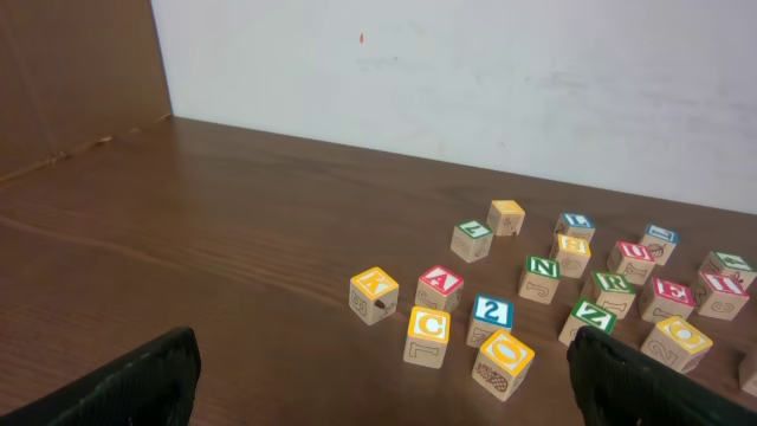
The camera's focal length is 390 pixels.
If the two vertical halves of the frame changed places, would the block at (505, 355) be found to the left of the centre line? yes
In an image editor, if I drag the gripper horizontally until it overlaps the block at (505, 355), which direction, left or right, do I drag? right
